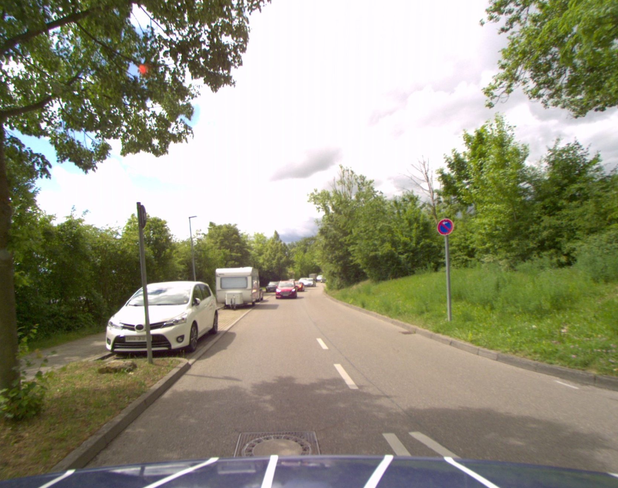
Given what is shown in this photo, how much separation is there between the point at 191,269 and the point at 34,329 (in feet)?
47.9

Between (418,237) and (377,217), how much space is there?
377 centimetres

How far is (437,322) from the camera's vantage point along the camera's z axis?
32.8 ft

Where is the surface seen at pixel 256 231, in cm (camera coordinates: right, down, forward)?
(-1009, -204, 6253)

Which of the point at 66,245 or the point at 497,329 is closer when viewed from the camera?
the point at 497,329

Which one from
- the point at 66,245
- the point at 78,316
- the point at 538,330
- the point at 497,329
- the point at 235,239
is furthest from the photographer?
the point at 235,239

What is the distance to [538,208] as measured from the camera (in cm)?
1393

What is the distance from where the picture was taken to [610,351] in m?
5.71

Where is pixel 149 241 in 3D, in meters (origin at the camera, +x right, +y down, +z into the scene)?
(-7.82, -0.11, 15.85)

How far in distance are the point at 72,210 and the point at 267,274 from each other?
48622mm

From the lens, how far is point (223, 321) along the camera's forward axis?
13.9 m

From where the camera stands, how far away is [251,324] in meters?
13.2

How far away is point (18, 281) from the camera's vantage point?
9235 mm

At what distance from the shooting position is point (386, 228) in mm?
24379

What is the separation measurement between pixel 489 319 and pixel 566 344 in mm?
2852

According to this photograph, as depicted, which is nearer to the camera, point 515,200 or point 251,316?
point 515,200

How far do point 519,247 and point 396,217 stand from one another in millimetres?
11915

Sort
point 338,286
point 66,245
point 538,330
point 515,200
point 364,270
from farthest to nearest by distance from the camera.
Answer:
point 338,286
point 364,270
point 515,200
point 66,245
point 538,330

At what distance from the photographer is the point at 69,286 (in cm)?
1027

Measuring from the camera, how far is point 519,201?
1387cm

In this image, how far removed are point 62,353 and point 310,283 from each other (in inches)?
2217

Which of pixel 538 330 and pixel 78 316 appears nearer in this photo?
pixel 538 330

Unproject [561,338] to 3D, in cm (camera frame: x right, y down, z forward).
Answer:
(485, 187, 696)
